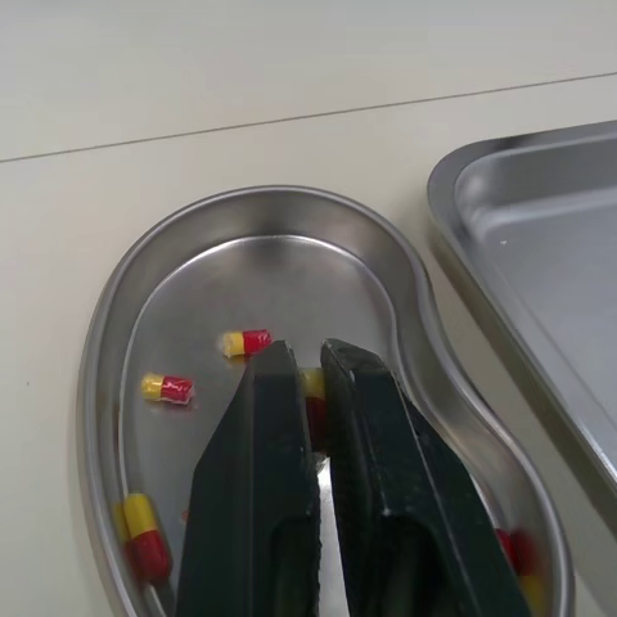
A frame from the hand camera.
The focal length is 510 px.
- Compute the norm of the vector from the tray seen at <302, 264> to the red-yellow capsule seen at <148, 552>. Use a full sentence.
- The tray seen at <302, 264> and the red-yellow capsule seen at <148, 552> are 11.3 centimeters apart.
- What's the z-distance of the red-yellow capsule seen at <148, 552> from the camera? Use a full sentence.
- The photo places the red-yellow capsule seen at <148, 552> at a depth of 12.9 centimeters.
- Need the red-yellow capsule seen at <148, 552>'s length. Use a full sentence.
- Lengthwise, the red-yellow capsule seen at <148, 552> comes in at around 2.3 centimeters.
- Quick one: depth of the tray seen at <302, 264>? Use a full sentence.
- The range from the camera to the tray seen at <302, 264> is 19.7 centimeters.
